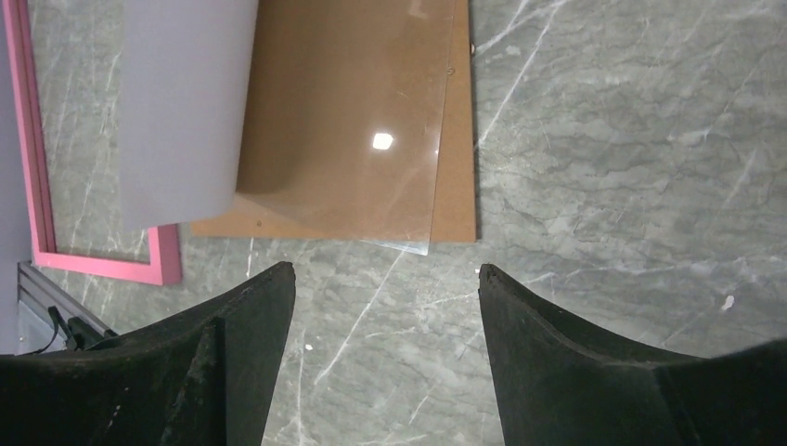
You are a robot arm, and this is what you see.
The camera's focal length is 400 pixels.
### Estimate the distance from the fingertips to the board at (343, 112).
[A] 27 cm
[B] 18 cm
[B]

